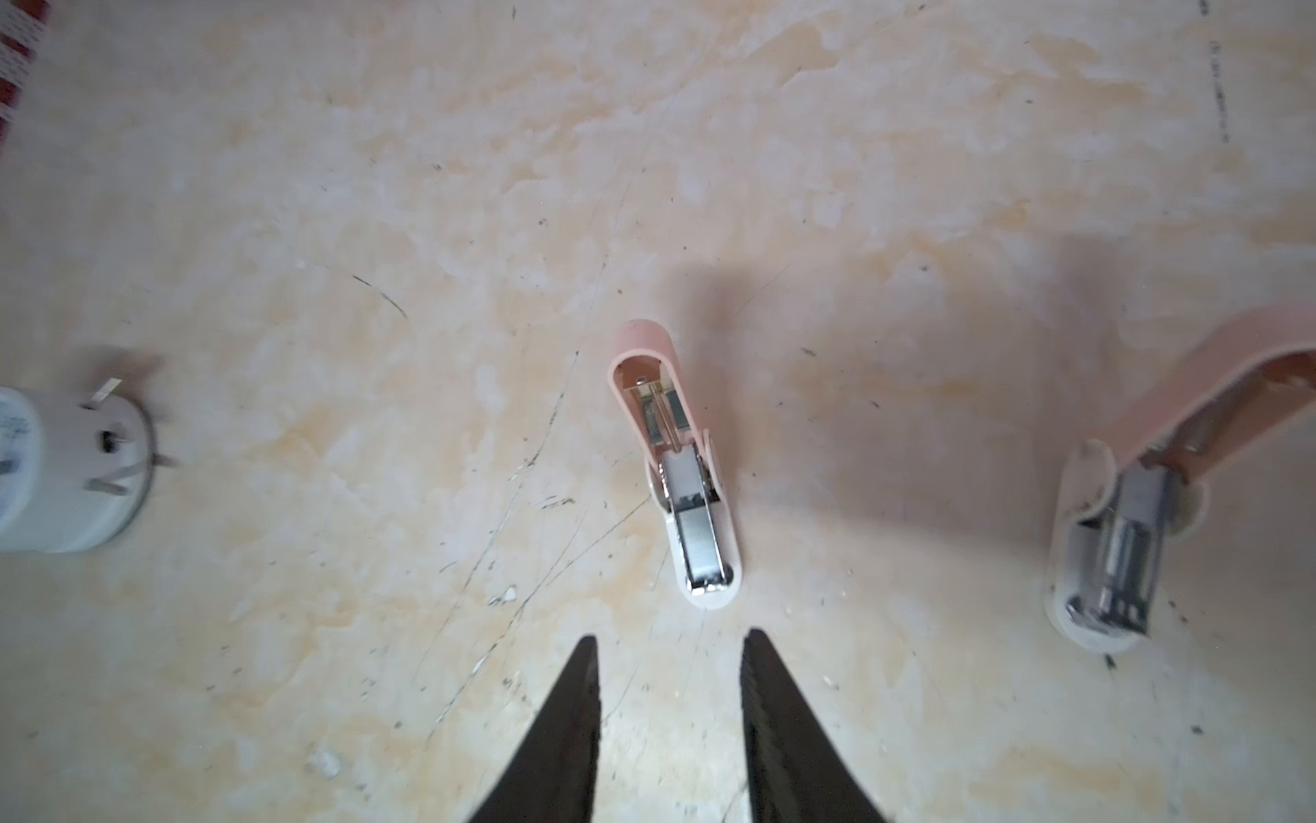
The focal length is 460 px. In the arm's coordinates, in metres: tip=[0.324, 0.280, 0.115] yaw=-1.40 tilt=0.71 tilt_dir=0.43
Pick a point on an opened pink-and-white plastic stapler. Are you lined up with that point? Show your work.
Opened pink-and-white plastic stapler: at (684, 463)
Going straight down, the gripper lands at: (713, 591)
Error right in the image ≈ -0.009 m
Error up in the image ≈ 0.047 m
Image right, in the arm's axes = (cos(yaw), sin(yaw)) = (cos(-1.40), sin(-1.40)) = (0.170, -0.985)
Image up, in the arm's axes = (-sin(yaw), cos(yaw)) = (0.985, 0.170)
Move = error right · image right + error up · image up = -0.009 · (0.170, -0.985) + 0.047 · (0.985, 0.170) = (0.045, 0.017) m
New position = tip + move = (0.324, 0.280) + (0.045, 0.017) = (0.369, 0.297) m
Distance to move = √(0.045² + 0.017²) = 0.048 m
Lined up (within 0.02 m)? 0.048 ≥ 0.02, so no
